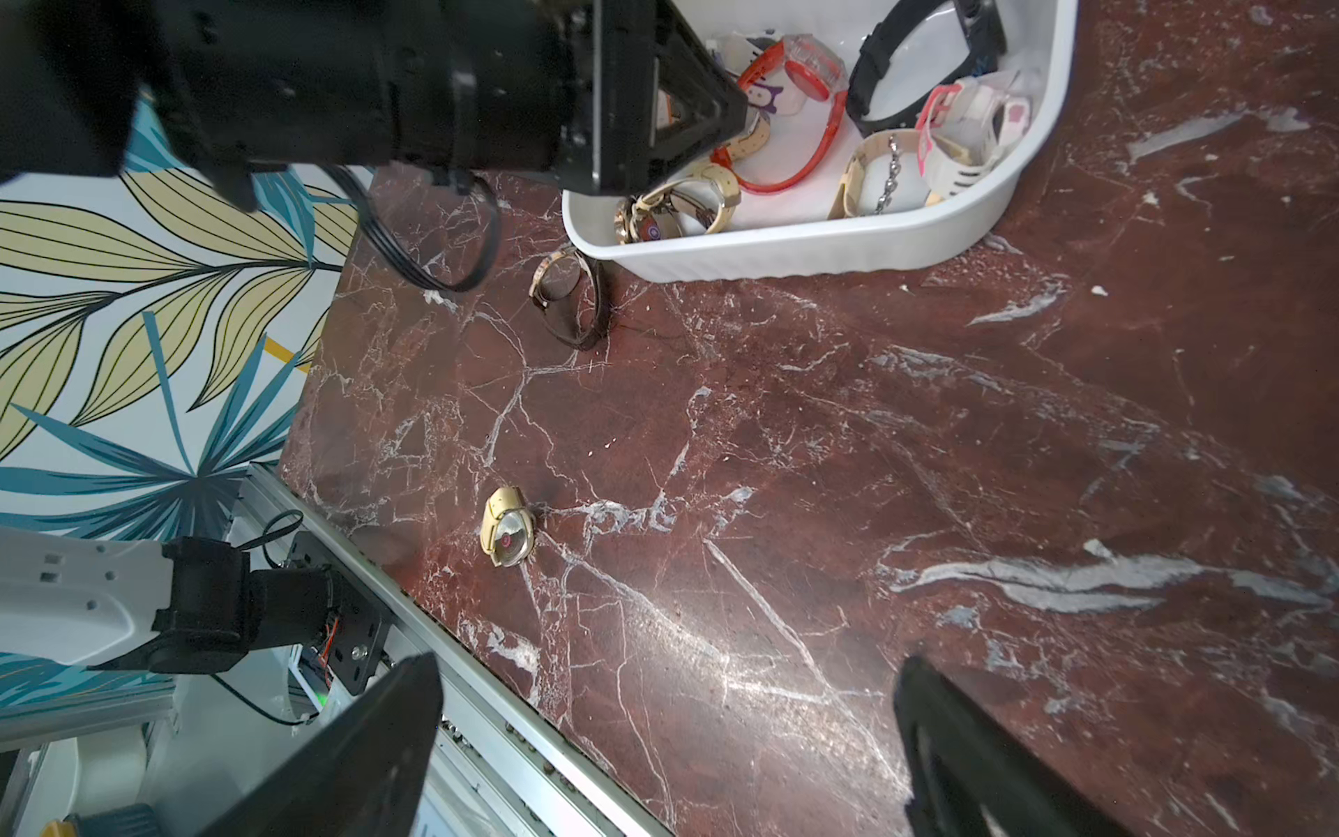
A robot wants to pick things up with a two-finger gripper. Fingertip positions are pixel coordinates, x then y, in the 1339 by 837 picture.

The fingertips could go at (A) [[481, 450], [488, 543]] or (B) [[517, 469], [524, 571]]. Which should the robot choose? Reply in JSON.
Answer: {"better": "B", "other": "misses"}

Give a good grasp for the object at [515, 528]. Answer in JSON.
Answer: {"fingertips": [[476, 562], [558, 488]]}

